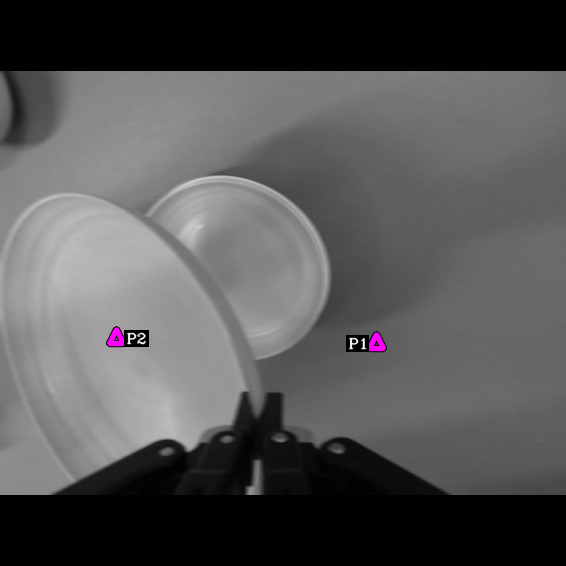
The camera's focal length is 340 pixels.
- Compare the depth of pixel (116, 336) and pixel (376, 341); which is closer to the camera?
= pixel (116, 336)
